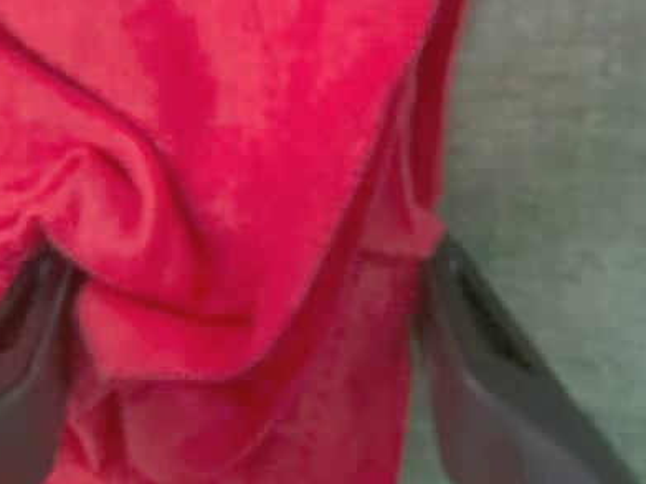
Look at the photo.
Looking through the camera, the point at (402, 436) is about 102 millimetres away.
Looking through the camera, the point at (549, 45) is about 85 millimetres away.
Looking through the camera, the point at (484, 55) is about 86 millimetres away.
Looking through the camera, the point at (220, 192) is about 91 millimetres away.
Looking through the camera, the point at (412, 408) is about 101 millimetres away.
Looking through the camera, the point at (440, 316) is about 88 millimetres away.
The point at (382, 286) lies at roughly 96 millimetres from the camera.
